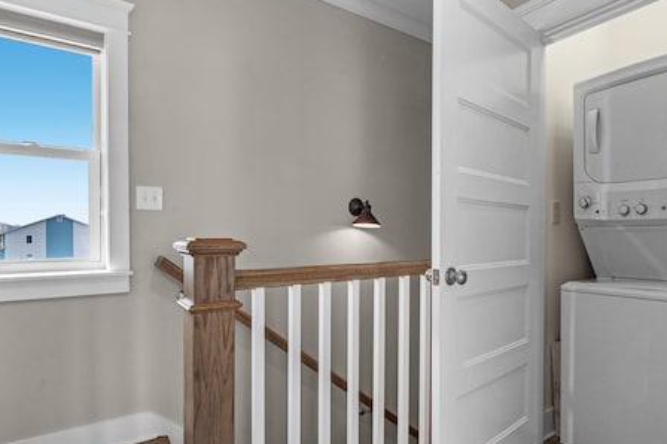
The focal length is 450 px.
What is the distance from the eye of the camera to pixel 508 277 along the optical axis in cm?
178

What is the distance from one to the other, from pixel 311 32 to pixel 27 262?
197cm

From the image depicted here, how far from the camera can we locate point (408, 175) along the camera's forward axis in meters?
3.32

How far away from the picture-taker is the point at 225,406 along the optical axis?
4.43ft

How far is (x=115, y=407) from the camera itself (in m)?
2.12

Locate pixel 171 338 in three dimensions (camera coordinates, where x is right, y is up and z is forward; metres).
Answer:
(-0.78, -0.57, 2.26)

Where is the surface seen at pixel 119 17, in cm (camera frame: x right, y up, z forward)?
(-99, 96, 211)

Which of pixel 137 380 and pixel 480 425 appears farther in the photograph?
pixel 137 380

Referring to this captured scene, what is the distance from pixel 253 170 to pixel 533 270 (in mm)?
1531

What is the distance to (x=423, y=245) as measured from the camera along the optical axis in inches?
133

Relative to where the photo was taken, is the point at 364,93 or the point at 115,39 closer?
the point at 115,39

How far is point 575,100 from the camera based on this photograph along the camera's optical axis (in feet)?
6.83

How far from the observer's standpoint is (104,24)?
2071mm

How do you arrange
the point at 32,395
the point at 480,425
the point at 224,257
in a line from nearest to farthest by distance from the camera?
the point at 224,257 < the point at 480,425 < the point at 32,395

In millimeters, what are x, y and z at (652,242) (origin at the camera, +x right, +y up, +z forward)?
(1372, -84, 1880)

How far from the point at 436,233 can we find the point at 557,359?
3.95ft

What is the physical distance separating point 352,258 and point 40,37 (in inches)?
79.0

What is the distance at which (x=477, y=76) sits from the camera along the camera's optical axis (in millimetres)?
1591

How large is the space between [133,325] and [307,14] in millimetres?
2023

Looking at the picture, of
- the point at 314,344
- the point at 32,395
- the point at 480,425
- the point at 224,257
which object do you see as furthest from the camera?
the point at 314,344

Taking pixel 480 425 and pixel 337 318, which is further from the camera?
pixel 337 318

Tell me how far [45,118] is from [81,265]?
2.23ft

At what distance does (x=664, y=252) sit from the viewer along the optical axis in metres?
1.86
